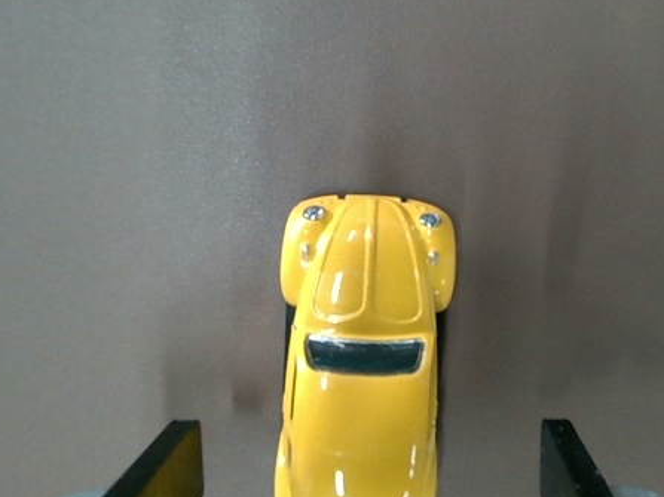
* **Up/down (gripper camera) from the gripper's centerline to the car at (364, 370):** Up.
